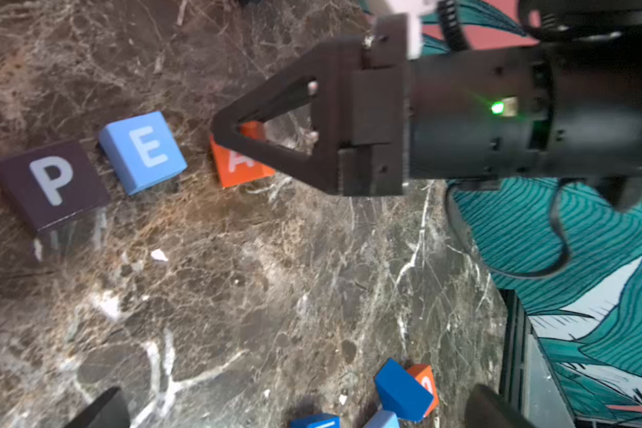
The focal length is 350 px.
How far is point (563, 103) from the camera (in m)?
0.128
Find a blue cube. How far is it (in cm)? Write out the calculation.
Location: (137, 142)
Edges: (112, 164), (172, 134)
Span in the image = sqrt((172 - 112)^2 + (164 - 134)^2) = 67 px
Actual span: about 3.1 cm
Depth = focal length * actual span / span in the image = 350 * 3.1 / 67 = 16.2 cm
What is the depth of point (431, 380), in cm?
29.1
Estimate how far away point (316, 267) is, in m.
0.249
